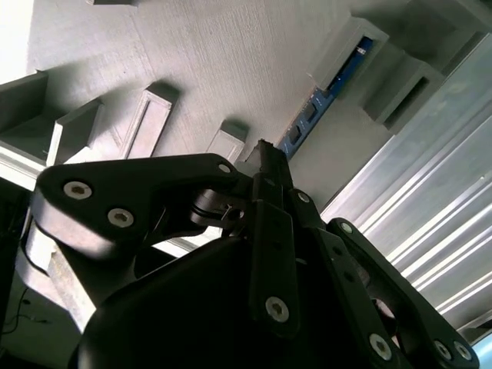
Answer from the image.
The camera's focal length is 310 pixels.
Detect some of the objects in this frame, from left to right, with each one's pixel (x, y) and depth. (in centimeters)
- gray slotted block: [22, 100]; 16.8 cm
- gray rectangular holder: [31, 141]; 17.2 cm
- gray slotted block: [71, 132]; 16.7 cm
- gray slotted block: [154, 109]; 17.5 cm
- gray slotted block: [228, 142]; 18.2 cm
- blue circuit board: [320, 101]; 15.8 cm
- gray slotted block: [334, 52]; 14.9 cm
- gray slotted block: [405, 90]; 14.8 cm

